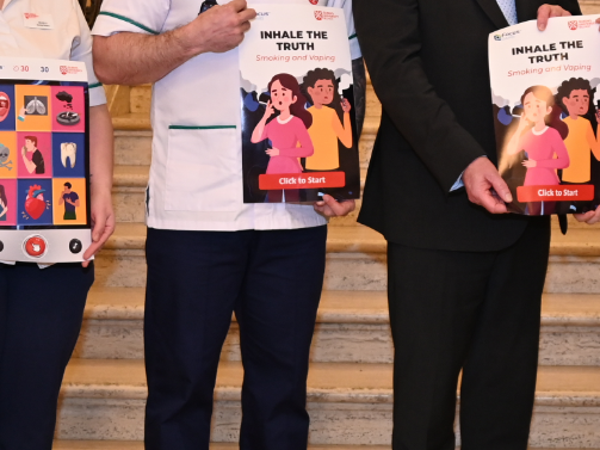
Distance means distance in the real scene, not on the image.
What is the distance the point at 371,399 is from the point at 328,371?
27 cm

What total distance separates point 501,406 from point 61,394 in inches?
60.8

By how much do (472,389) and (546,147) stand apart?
26.8 inches

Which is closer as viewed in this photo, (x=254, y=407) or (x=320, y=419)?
(x=254, y=407)

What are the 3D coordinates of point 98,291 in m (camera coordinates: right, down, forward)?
(-0.66, 0.22, 4.69)

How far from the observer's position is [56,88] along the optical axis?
3.13 m

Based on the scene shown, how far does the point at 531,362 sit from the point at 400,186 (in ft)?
1.80

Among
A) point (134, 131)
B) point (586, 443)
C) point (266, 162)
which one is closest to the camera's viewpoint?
point (266, 162)

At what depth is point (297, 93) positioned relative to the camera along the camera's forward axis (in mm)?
3014

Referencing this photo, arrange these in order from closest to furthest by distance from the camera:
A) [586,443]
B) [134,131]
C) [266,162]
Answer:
[266,162] < [586,443] < [134,131]

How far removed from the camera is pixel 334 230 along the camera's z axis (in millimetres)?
5023

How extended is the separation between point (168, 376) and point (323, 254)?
0.45 m

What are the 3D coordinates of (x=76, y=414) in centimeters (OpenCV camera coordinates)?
(-65, 56, 422)

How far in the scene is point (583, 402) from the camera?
3.95 m

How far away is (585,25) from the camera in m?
2.79

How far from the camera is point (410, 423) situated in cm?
314

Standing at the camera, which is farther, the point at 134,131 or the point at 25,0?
the point at 134,131

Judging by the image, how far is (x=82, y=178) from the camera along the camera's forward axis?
3156 millimetres

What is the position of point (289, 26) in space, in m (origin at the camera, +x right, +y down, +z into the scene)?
(-0.02, -0.43, 3.00)

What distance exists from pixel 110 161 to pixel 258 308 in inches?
18.8

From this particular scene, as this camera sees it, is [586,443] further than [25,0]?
Yes

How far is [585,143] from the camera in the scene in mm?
2835

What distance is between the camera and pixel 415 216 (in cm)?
304
